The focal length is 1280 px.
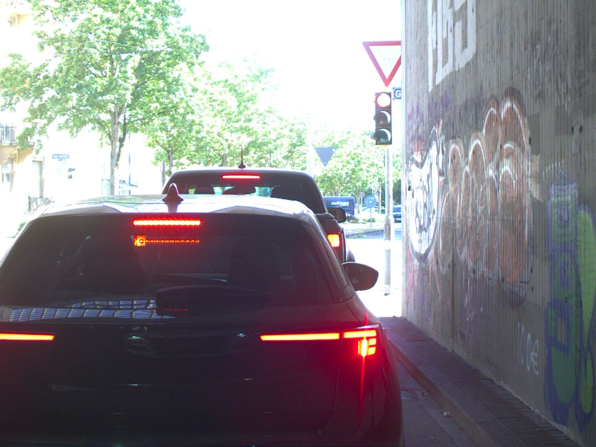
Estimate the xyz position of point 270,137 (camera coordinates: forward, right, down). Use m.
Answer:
(78.06, -1.69, -5.23)

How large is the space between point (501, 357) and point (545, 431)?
6.70 feet

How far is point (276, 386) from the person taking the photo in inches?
169

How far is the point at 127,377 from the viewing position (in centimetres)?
429

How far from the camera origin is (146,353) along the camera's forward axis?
4279mm

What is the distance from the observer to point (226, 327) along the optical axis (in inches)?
172

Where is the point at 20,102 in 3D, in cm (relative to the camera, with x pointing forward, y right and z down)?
(5530, -1206, -522)

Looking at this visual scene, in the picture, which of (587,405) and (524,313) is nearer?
(587,405)

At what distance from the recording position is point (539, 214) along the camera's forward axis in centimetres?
868

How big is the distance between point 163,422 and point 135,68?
166 feet

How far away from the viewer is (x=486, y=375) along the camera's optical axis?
35.0ft

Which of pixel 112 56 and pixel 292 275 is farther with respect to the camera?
pixel 112 56

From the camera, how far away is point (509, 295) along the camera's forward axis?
9765 mm

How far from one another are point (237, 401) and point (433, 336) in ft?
31.4

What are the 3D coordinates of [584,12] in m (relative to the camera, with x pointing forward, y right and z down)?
(7.45, 1.67, -1.22)

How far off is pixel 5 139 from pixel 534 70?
5484cm

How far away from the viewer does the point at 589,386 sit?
7.36 m

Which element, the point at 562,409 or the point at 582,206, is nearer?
the point at 582,206

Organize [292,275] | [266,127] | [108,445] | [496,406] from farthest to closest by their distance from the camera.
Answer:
[266,127]
[496,406]
[292,275]
[108,445]

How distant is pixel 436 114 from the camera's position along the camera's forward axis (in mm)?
13764

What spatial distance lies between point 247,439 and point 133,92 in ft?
164

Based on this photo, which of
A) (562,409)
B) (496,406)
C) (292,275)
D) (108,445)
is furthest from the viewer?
(496,406)

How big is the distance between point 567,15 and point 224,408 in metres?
4.45
